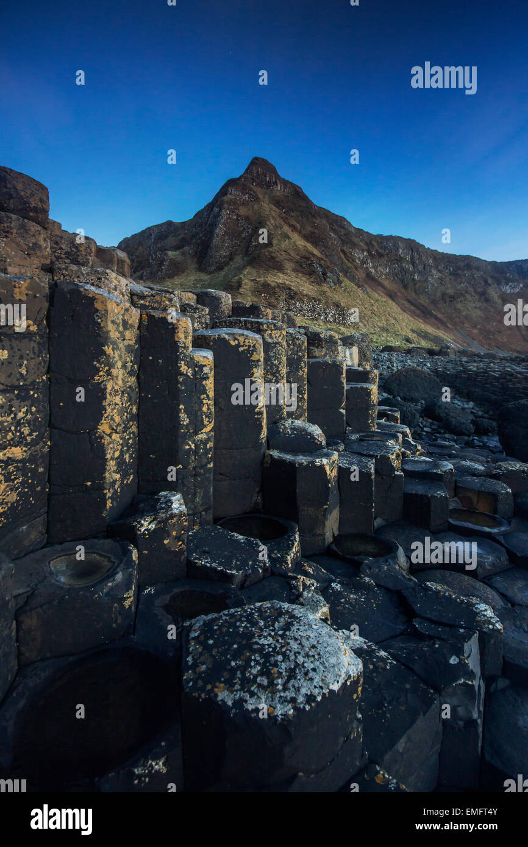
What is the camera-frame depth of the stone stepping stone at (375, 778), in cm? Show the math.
Edges: (344, 788), (406, 788)
Real size parallel to the image plane ≈ 31.5 cm
Size in the image = 406 − 344 = 62 px
Focal length ≈ 410 px
Depth = focal length × real size ÷ size in the image = 410 × 31.5 ÷ 62 = 208.3 cm
